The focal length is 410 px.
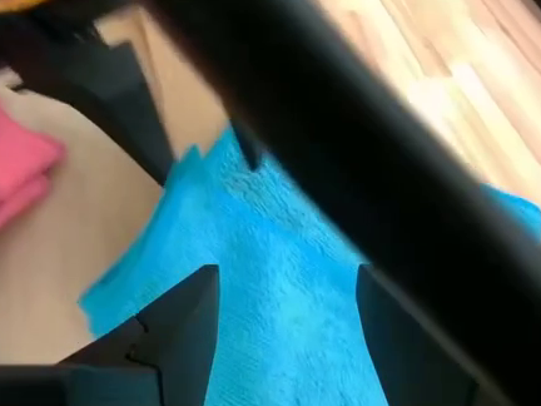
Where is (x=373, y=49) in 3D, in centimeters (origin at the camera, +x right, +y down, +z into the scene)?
(8.3, -12.4, 33.1)

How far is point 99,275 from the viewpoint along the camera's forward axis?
197mm

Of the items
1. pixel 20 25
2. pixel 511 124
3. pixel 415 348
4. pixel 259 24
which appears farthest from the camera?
pixel 511 124

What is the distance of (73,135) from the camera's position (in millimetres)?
232

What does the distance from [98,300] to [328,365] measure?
111 millimetres

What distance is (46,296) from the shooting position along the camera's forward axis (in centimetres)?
18.6

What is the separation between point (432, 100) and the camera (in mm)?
315

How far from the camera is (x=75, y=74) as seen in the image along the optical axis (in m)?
0.170

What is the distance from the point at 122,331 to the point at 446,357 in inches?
2.15

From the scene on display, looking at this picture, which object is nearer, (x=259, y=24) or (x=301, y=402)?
(x=259, y=24)

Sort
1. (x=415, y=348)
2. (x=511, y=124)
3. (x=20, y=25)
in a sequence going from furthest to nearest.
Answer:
(x=511, y=124)
(x=20, y=25)
(x=415, y=348)

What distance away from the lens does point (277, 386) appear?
181 mm

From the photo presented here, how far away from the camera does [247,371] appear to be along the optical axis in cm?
18.2

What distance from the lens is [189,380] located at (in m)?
0.074

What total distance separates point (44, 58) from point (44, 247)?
0.296 ft

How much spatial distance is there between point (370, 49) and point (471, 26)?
0.396 feet

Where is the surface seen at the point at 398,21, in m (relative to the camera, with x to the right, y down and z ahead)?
(0.111, -0.157, 0.358)

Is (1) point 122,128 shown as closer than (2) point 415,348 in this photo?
No

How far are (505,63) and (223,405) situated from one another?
36.1 cm

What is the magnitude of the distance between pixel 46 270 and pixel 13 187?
0.143 feet

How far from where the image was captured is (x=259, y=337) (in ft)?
0.621

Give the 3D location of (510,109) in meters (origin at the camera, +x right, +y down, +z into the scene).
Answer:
(0.192, -0.075, 0.330)
